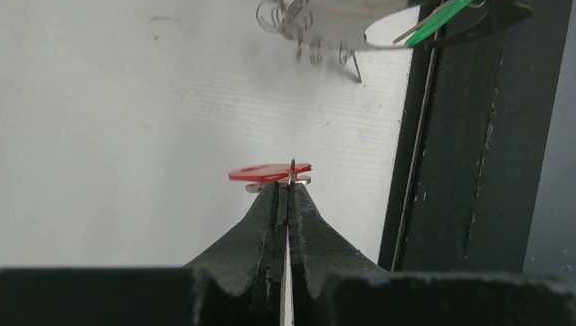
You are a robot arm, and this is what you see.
Give me the range from the camera to the spot at pixel (367, 106). [millimetres]
402
Depth to the spot at pixel (319, 261), please. [millimetres]
82
Length of the straight line joining the spot at pixel (319, 261) and the spot at pixel (201, 146)? [millimetres]
314
Please give distance of the spot at pixel (409, 236) from the spot at pixel (367, 106). [millimetres]
131
